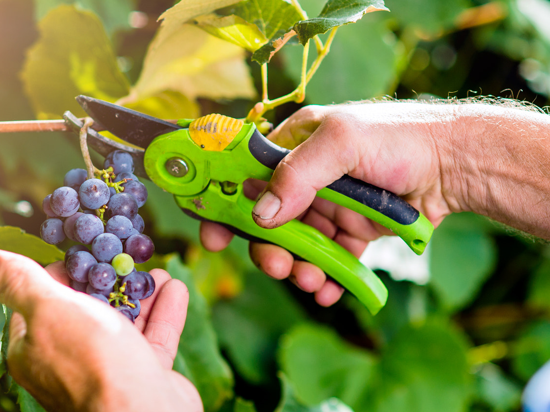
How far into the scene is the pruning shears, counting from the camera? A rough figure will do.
About 16 inches.
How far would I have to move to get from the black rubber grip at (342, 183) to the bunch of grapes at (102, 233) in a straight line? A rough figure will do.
About 6 inches.
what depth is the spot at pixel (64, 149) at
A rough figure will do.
About 23 inches.
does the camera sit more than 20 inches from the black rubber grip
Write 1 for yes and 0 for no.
0
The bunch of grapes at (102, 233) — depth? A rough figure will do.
About 14 inches.
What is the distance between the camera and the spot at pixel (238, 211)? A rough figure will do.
About 16 inches.
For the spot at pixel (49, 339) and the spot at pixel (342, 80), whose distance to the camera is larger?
The spot at pixel (342, 80).
